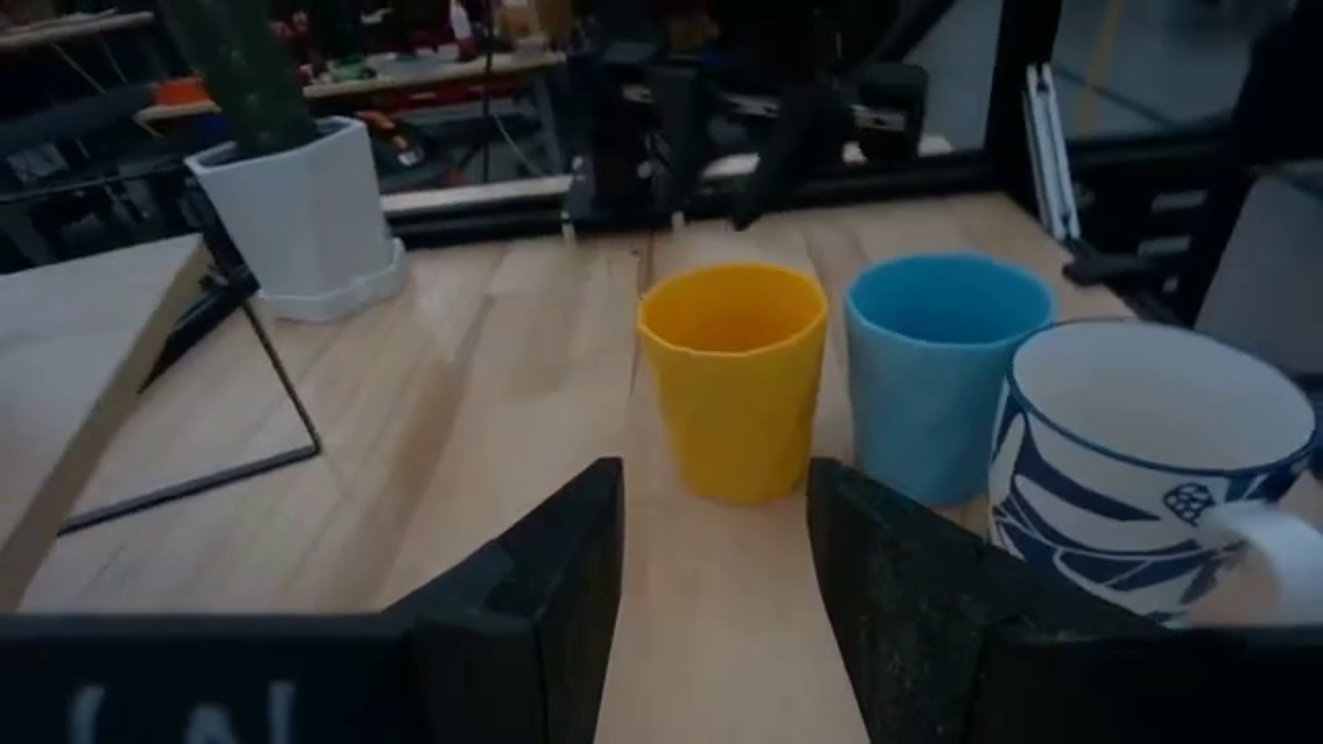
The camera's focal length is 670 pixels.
**Do you know how wide the orange mug is?
A) 9.7 inches
B) 5.3 inches
C) 1.6 inches
D) 2.9 inches**
D

**The length of the orange mug is what?
A) 28.4 inches
B) 8.6 inches
C) 4.8 inches
D) 15.6 inches**
C

**How far off is the orange mug from whoever took this picture?
A) 6.8 inches
B) 30.5 inches
C) 18.5 inches
D) 11.3 inches**
D

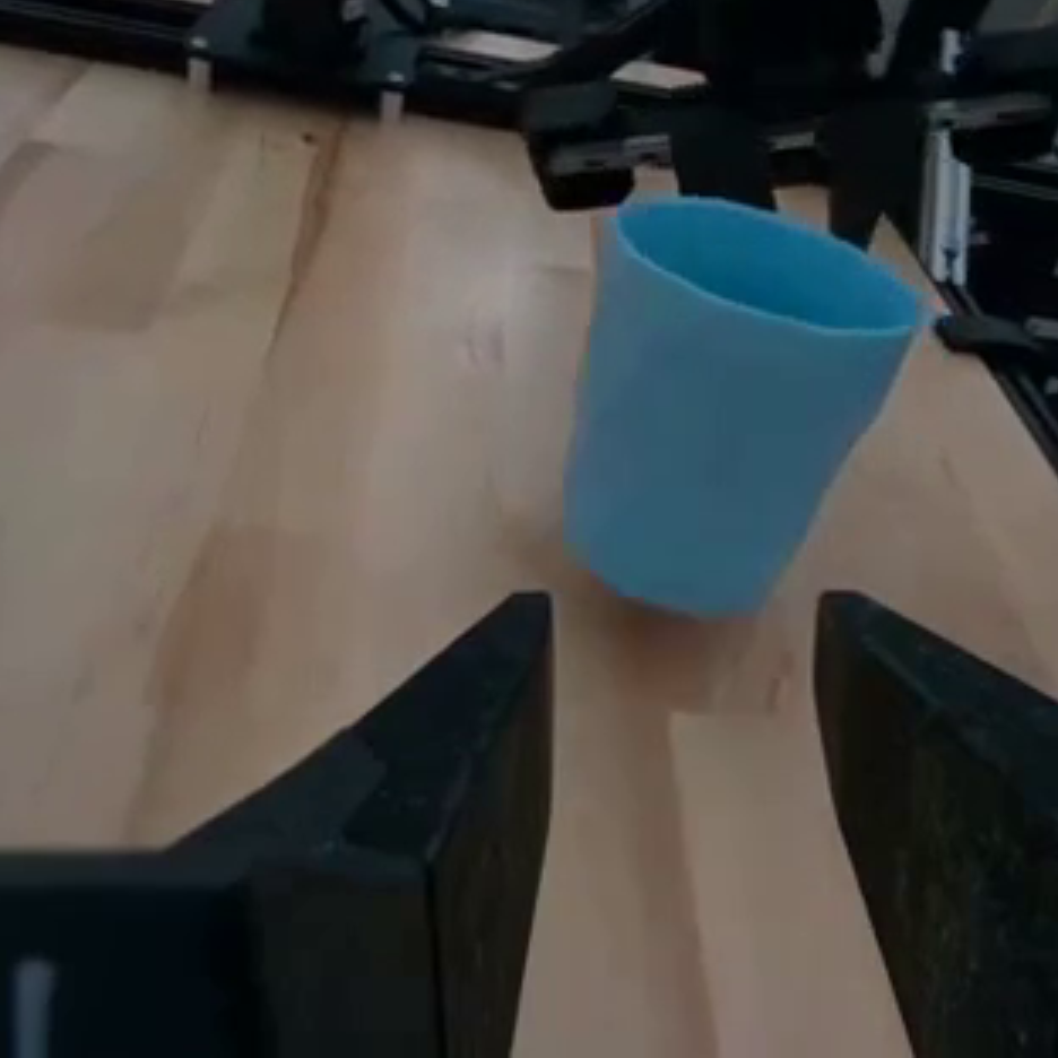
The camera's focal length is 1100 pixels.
**Do you know how wide the blue mug is?
A) 5.9 inches
B) 3.1 inches**
B

**The length of the blue mug is what?
A) 1.5 inches
B) 9.2 inches
C) 2.8 inches
D) 5.0 inches**
D

**How far off is the blue mug from whoever took this picture?
A) 5.5 inches
B) 23.5 inches
C) 11.4 inches
D) 2.6 inches**
C

